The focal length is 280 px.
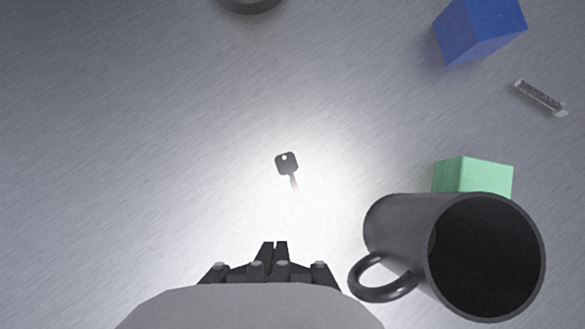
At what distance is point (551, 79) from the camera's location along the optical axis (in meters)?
0.291

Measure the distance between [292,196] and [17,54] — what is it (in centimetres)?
29.3

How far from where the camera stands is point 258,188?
0.862 ft

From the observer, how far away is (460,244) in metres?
0.227

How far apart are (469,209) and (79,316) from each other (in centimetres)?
33.1

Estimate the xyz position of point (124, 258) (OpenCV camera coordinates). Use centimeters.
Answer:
(-15.0, 8.4, 25.0)

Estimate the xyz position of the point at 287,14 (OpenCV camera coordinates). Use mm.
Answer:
(-5, -152, 284)

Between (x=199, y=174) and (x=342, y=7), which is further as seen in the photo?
(x=342, y=7)

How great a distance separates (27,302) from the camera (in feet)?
0.792

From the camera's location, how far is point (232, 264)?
9.99 inches

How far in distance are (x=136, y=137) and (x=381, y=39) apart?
25.9 centimetres

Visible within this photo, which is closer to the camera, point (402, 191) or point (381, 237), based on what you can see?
point (381, 237)

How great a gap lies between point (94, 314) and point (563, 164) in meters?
0.465

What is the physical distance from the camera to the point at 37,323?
24.0 centimetres

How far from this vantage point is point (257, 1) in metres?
0.265

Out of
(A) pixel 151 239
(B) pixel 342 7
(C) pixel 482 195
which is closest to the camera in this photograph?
(C) pixel 482 195

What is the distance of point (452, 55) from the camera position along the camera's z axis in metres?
0.274
